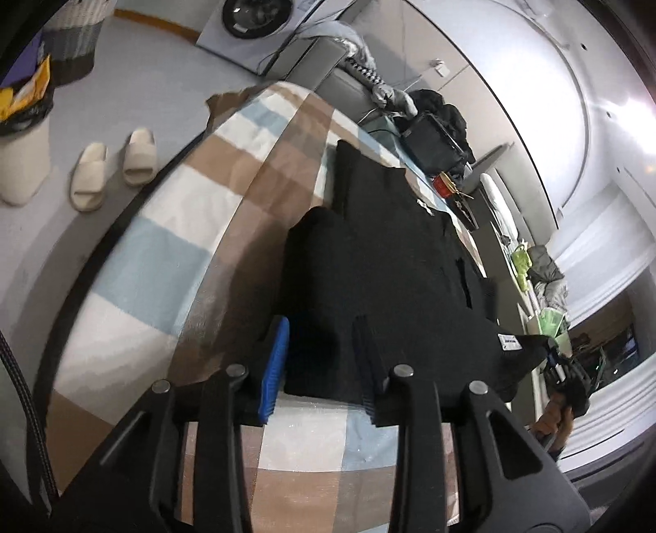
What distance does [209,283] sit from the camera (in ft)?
0.542

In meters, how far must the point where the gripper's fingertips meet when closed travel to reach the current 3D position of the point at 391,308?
0.134

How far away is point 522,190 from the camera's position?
2.297 meters

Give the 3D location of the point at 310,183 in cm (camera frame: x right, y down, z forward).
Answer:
(-1.3, -9.0, 29.9)

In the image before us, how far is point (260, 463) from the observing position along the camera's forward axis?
119 mm

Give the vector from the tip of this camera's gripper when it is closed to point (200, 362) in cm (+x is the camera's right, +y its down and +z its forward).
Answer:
(-7.5, 3.0, 0.4)

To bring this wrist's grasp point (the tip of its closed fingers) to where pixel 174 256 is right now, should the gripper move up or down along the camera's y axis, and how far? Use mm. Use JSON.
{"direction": "up", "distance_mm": 36}

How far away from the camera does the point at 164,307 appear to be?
0.447 ft

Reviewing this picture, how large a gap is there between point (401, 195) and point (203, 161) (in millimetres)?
330

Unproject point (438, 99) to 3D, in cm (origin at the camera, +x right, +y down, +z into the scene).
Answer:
(105.0, -140.7, 174.7)

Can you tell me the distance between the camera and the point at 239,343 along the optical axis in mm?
158

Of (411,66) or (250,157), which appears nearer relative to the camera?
(250,157)

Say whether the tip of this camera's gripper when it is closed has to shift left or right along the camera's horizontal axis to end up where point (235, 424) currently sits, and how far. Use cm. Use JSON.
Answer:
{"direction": "left", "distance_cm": 2.3}

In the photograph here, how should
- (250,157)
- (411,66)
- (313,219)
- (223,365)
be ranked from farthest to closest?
1. (411,66)
2. (250,157)
3. (313,219)
4. (223,365)

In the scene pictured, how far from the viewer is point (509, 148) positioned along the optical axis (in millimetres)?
2026

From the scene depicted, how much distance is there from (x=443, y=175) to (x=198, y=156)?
122.1 centimetres

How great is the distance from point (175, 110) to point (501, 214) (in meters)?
2.825

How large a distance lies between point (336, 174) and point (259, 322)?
23.8 cm

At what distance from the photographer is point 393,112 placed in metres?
1.402

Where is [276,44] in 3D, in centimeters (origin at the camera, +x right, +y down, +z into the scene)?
(-31.3, -149.5, 127.3)

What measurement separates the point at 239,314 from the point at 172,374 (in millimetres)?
65

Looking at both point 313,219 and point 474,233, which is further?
point 474,233

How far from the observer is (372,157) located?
0.490m

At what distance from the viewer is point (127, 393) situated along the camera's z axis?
0.313 feet

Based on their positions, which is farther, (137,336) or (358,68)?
(358,68)

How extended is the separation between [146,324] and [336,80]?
1.682 meters

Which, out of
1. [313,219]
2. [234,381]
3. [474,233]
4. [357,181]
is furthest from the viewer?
[474,233]
